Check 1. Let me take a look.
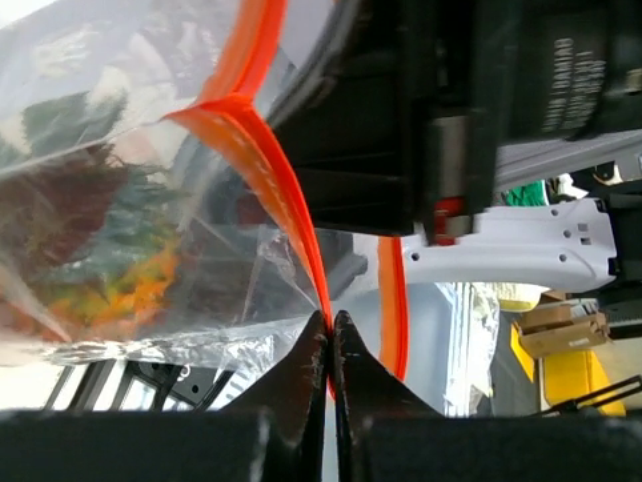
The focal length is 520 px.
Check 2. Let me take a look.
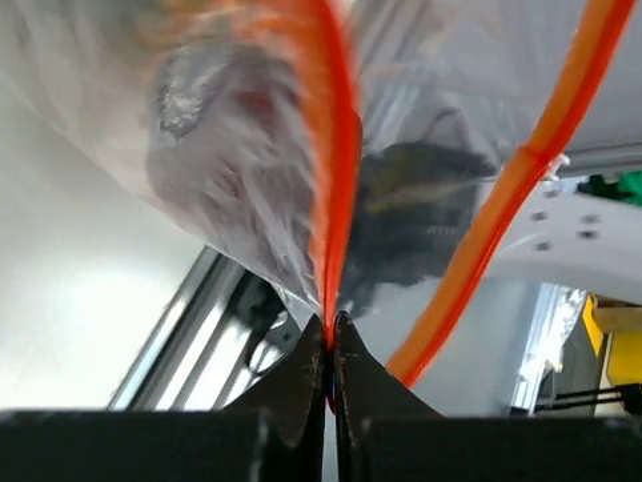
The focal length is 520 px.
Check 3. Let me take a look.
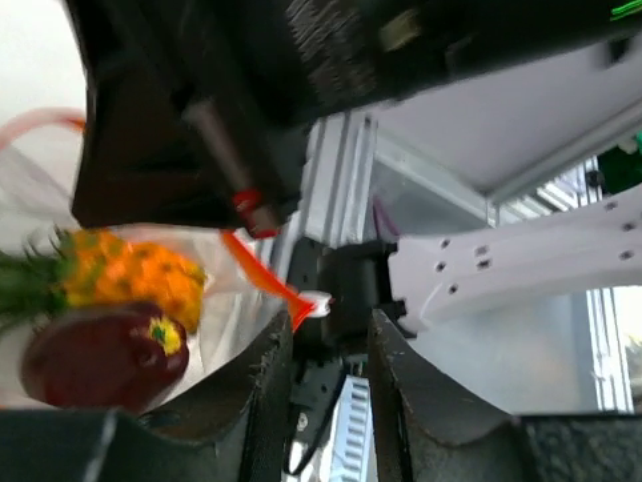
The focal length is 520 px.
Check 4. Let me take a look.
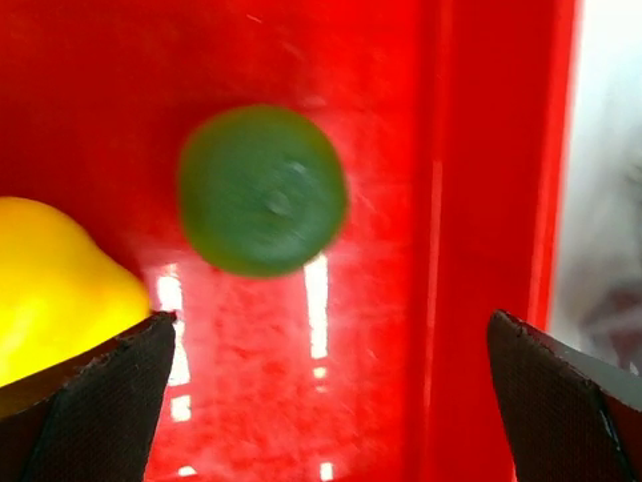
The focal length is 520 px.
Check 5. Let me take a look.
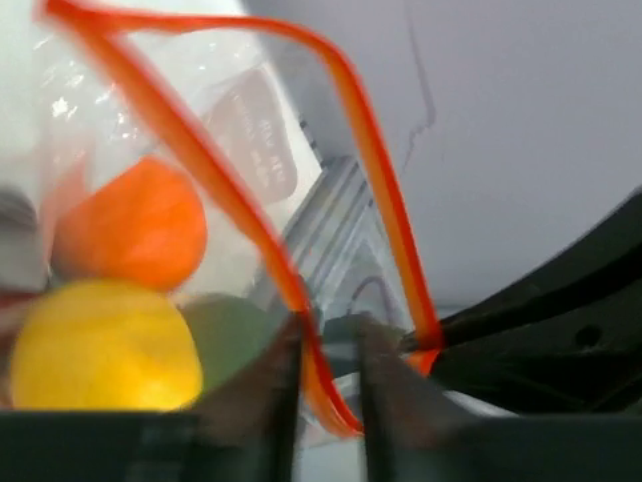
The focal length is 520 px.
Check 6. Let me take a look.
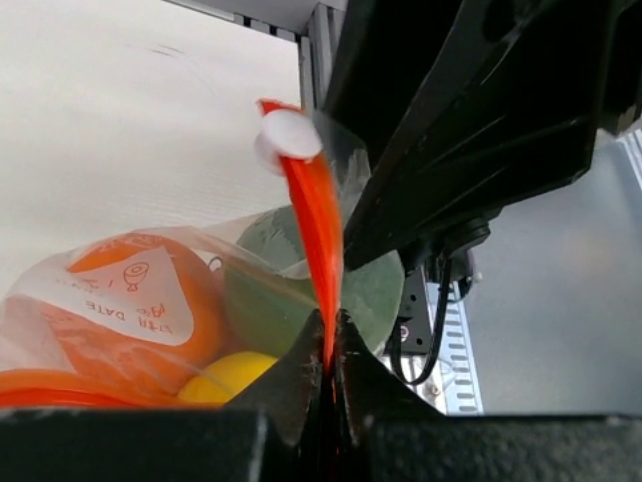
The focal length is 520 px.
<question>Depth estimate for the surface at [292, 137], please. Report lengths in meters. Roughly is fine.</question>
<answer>0.14</answer>
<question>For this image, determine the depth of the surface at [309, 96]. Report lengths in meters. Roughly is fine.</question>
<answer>0.55</answer>
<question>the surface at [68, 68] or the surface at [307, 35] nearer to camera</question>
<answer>surface at [68, 68]</answer>
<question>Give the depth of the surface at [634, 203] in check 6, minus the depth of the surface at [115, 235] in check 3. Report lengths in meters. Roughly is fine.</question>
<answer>0.35</answer>
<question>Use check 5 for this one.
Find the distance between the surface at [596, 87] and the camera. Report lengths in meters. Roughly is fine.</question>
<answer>0.52</answer>
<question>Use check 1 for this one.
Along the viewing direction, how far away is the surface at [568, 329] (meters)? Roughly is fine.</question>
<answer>3.93</answer>
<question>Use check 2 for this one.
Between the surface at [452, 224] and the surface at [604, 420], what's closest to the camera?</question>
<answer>surface at [604, 420]</answer>
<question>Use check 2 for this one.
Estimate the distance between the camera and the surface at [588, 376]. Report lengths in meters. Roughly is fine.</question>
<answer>3.67</answer>
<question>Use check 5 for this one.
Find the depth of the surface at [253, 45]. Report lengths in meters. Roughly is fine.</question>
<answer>0.55</answer>
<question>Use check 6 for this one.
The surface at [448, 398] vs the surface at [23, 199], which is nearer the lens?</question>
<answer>surface at [23, 199]</answer>
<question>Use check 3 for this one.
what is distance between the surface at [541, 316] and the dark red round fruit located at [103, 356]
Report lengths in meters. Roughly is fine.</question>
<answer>0.62</answer>
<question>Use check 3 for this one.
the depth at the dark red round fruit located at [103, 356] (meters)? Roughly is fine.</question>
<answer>0.26</answer>
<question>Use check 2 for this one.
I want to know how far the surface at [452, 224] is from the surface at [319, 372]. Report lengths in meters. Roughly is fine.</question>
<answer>0.21</answer>
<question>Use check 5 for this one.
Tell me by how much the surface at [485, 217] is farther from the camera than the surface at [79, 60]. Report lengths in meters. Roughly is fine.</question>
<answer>0.30</answer>
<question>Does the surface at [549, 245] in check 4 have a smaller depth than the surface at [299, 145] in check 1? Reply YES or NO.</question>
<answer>NO</answer>
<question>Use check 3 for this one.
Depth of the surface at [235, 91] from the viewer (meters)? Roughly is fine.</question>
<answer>0.13</answer>
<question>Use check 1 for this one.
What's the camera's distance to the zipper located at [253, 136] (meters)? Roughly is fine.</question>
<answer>0.11</answer>
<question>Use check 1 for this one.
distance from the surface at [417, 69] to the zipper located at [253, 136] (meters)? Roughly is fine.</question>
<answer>0.06</answer>
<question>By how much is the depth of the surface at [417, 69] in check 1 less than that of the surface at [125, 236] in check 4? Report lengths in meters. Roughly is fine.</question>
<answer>0.09</answer>
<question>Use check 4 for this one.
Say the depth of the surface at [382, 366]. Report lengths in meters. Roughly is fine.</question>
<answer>0.30</answer>
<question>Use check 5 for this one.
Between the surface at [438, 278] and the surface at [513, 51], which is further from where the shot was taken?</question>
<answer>surface at [438, 278]</answer>
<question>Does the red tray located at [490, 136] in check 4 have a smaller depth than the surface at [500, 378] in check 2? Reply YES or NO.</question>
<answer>YES</answer>
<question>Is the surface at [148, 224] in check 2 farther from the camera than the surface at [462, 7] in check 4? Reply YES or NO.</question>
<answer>YES</answer>
